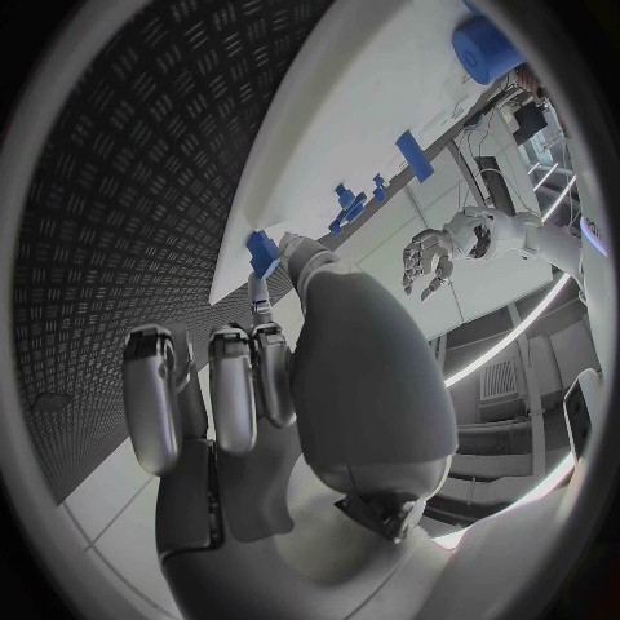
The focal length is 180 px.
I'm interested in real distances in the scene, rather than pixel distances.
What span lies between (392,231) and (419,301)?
61.7cm

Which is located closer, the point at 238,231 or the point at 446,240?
the point at 238,231

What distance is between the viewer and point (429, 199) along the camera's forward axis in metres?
1.088

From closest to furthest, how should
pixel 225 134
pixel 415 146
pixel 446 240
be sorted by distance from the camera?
pixel 225 134 → pixel 415 146 → pixel 446 240

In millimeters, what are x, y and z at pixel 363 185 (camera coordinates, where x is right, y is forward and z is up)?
(80, 207, 136)

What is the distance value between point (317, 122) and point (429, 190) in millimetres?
1568

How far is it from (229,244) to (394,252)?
1.687 m

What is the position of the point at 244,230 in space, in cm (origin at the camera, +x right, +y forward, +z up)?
(-4.2, 11.3, 4.4)

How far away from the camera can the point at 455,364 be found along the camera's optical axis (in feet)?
9.084

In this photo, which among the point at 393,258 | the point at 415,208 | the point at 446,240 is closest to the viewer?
the point at 446,240

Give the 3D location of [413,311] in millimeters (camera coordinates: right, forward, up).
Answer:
(1115, 1582, -19)

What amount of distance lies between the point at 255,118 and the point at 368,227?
1660mm

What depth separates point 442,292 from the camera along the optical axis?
1361mm

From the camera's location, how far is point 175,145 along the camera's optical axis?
0.040 m

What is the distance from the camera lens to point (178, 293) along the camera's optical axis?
116 millimetres

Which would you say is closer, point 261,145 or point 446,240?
point 261,145

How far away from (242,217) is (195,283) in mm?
66

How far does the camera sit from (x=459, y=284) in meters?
1.246

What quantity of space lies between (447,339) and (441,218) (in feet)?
10.183

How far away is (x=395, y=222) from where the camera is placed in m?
1.351

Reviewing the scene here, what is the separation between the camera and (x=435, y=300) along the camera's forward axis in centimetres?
141.9

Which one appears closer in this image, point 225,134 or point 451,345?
point 225,134

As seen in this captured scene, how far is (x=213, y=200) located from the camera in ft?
0.256
